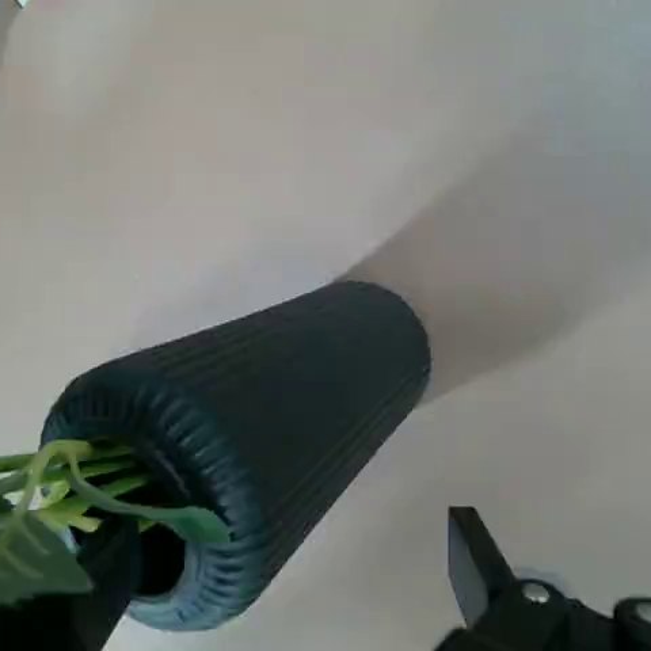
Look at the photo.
From the fingertips, how would one move along the gripper's axes to arrive at the vase seen at (319, 388)? Answer in a sentence.
Answer: The three-part move needed to put the fingertips on the vase seen at (319, 388) is 5 mm to the right, 27 mm up and 43 mm forward.
